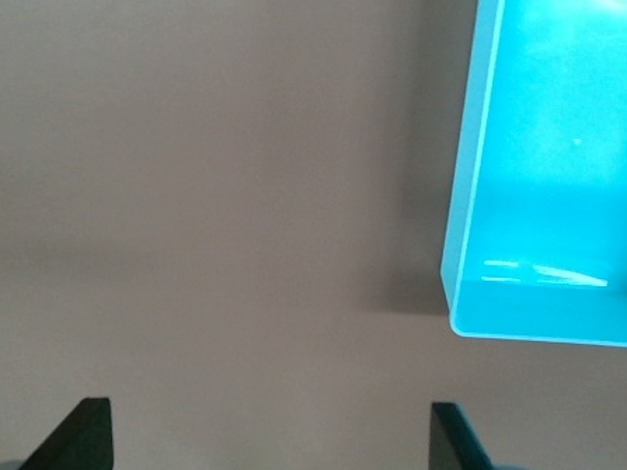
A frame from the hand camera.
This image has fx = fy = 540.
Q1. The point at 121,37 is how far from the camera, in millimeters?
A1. roughly 499 millimeters

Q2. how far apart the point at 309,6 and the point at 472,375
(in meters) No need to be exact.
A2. roughly 0.42 meters

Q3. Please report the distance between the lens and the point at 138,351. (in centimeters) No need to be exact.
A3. roughly 61 centimeters

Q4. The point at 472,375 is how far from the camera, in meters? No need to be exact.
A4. roughly 0.60 meters

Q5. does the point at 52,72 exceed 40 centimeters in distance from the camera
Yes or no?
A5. yes

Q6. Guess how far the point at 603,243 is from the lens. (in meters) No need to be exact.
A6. roughly 0.54 meters

